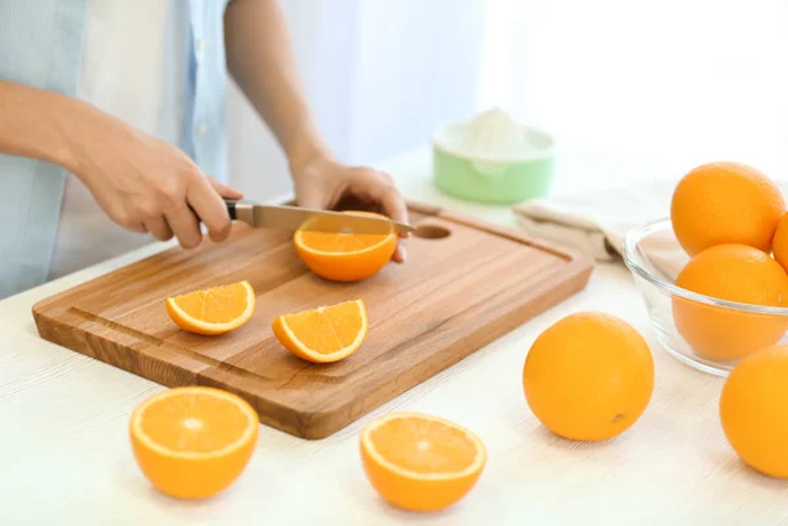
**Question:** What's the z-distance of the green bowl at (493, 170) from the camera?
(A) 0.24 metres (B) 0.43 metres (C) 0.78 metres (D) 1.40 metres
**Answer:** (D) 1.40 metres

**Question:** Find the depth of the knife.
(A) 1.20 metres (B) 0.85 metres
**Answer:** (A) 1.20 metres

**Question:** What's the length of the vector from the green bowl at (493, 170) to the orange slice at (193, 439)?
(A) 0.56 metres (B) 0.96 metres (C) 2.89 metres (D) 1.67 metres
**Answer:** (A) 0.56 metres

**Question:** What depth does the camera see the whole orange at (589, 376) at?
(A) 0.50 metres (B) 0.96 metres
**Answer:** (B) 0.96 metres

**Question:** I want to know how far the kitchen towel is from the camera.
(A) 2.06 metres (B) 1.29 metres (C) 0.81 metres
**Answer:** (B) 1.29 metres

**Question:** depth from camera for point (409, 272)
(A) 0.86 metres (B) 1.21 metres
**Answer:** (B) 1.21 metres

